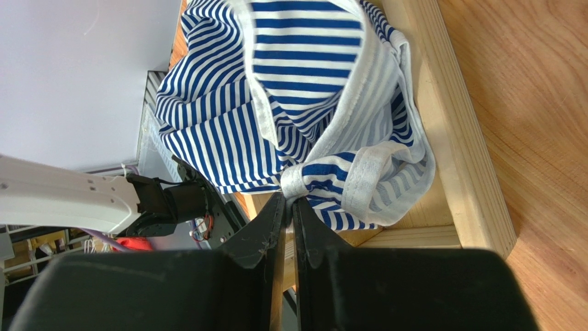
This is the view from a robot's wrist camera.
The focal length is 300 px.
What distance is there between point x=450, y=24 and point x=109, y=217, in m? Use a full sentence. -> Taking depth into account, point x=450, y=24 and point x=109, y=217 are 0.41 metres apart.
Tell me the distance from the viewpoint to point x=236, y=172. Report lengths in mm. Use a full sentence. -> In camera coordinates, point x=236, y=172 has a depth of 282 millimetres.
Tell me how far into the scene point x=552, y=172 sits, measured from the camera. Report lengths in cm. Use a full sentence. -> In camera coordinates, point x=552, y=172 has a depth of 18 centimetres.
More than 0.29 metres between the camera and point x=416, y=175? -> No
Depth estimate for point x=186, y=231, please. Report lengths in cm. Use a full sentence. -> Point x=186, y=231 appears at a camera distance of 58 centimetres.
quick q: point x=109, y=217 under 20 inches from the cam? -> Yes
